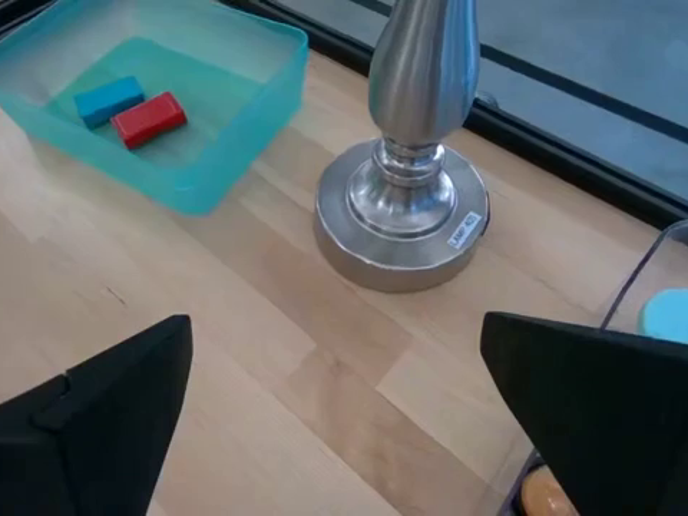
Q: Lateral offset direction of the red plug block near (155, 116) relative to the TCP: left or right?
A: left
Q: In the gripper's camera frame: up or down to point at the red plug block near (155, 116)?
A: up
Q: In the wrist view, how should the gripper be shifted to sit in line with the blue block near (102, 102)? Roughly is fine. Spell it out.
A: left by one hundred ninety-nine millimetres, up by thirty-seven millimetres
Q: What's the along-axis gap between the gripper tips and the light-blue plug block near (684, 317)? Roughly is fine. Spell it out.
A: ninety-seven millimetres
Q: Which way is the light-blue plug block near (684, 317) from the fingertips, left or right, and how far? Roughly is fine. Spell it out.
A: right by one hundred seventy millimetres
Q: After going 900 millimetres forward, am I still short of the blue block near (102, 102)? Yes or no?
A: no
